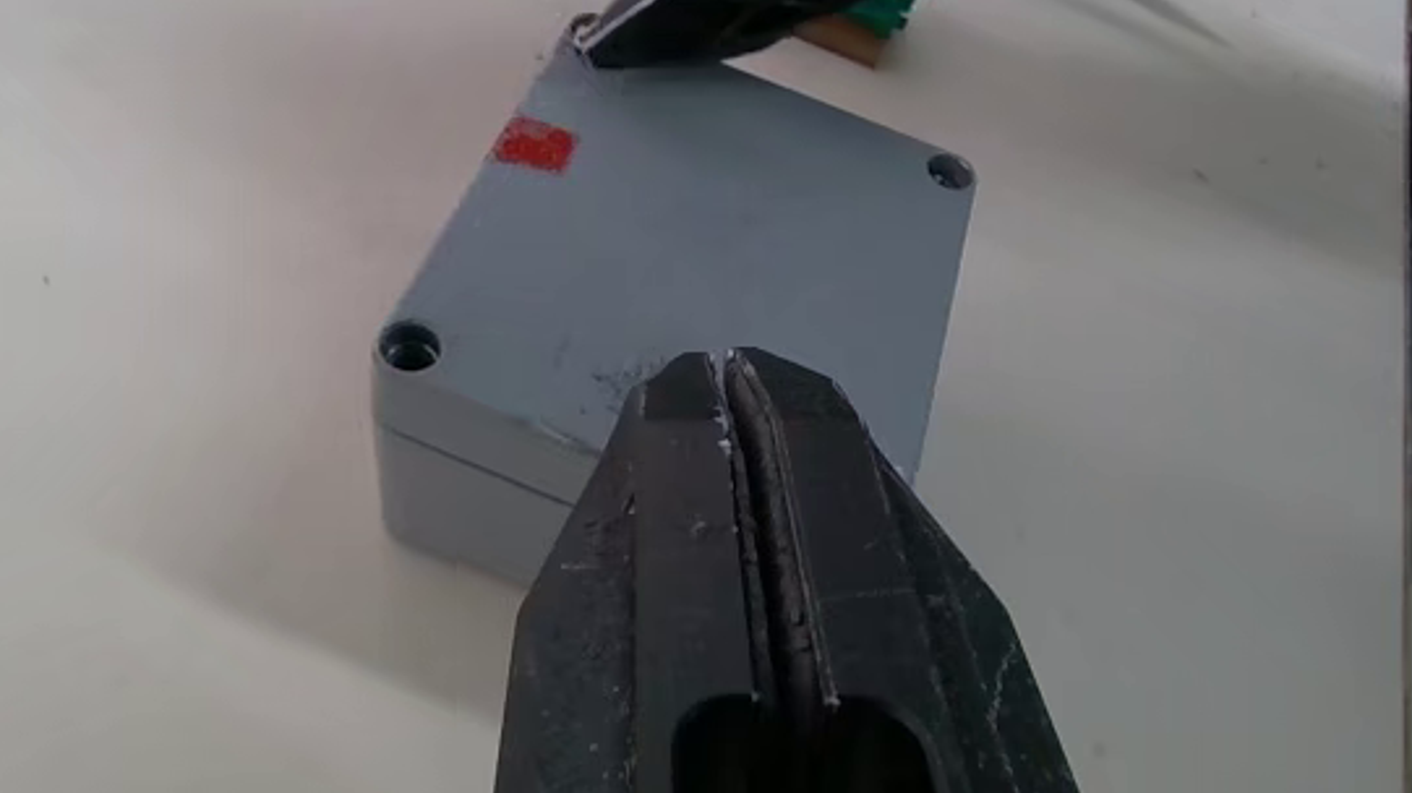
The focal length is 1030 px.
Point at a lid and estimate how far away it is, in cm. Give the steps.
Location: (703, 238)
Edges: (438, 239), (941, 347)
Size in pixels = √((941 - 438)² + (347 - 239)²) = 514 px
Actual size ≈ 7.1 cm
Distance from the camera = focal length · actual size / size in pixels = 1030 · 7.1 / 514 = 14.2 cm
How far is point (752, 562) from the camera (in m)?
0.07
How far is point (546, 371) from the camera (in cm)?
13.1
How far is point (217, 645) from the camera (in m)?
0.16
